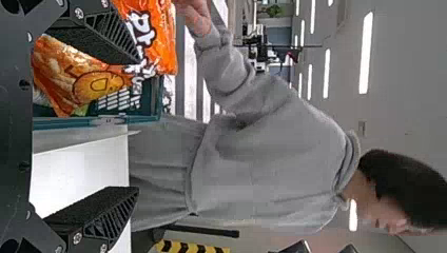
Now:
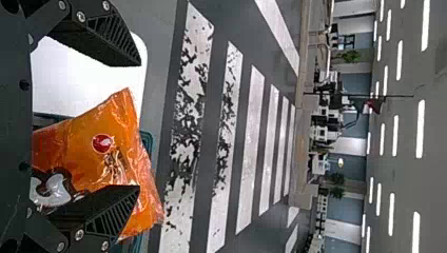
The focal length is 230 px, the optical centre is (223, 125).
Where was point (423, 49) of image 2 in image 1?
[329, 4]
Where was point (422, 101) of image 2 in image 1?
[328, 50]
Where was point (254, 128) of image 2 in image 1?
[192, 79]
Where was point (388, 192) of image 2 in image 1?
hidden
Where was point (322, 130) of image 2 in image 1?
hidden
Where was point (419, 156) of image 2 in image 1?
[325, 96]
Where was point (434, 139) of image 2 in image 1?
[335, 81]
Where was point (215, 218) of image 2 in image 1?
hidden
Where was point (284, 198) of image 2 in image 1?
hidden
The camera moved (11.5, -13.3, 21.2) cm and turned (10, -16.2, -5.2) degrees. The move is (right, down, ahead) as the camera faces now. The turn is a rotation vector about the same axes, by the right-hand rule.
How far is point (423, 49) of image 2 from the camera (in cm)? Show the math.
Match in image 1: (329, 4)
Lens distortion: small
Without the rotation = (329, 4) rotated by (-10, 16.2, 5.2) degrees = (420, 47)
Shift in x = 420 - 423 = -3 px, too small to triangulate
Estimated depth: about 505.9 cm
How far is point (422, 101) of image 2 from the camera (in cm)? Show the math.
Match in image 1: (328, 50)
Lens distortion: small
Without the rotation = (328, 50) rotated by (-10, 16.2, 5.2) degrees = (420, 97)
Shift in y = 97 - 101 = -4 px, too small to triangulate
Estimated depth: about 490.1 cm
